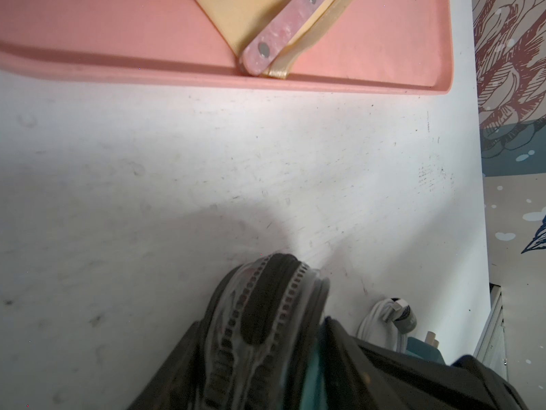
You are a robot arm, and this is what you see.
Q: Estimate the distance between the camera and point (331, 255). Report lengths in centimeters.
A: approx. 15.4 centimeters
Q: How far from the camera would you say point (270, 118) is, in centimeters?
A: approx. 11.9 centimeters
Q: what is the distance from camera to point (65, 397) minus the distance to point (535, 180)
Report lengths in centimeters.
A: approx. -34.9 centimeters
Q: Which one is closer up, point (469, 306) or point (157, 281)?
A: point (157, 281)
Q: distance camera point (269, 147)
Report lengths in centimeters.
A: approx. 11.9 centimeters
